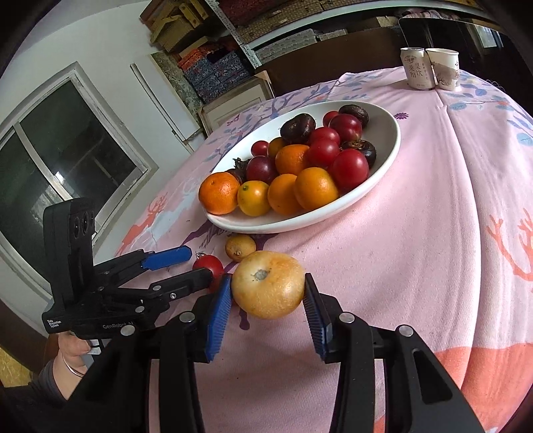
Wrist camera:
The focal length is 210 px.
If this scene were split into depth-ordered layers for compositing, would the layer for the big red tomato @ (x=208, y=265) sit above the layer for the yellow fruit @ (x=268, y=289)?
No

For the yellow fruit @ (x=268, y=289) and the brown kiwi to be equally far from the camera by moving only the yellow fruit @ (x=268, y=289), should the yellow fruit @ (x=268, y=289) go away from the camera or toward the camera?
Away from the camera

